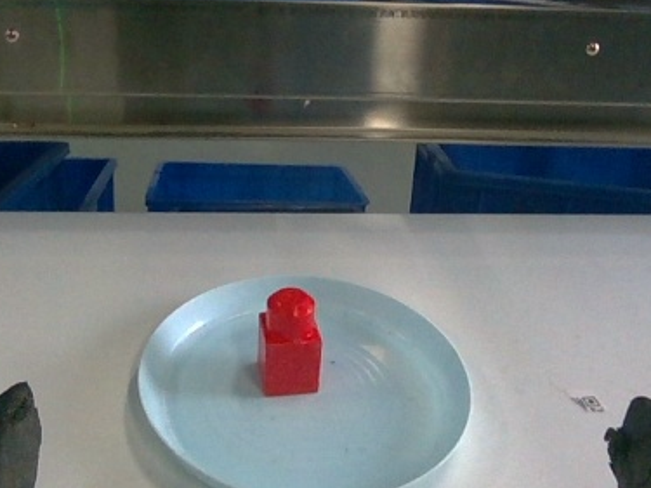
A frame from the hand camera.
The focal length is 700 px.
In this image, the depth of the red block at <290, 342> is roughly 372mm.
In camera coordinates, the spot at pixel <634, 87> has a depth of 538mm.
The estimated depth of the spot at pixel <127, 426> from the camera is 361mm.
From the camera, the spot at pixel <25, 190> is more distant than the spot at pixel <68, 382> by 546mm.
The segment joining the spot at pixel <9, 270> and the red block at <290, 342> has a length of 235mm.
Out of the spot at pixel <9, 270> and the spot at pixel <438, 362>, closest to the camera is the spot at pixel <438, 362>.
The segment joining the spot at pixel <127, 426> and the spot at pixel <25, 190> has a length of 672mm.
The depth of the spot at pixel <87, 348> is 413mm.
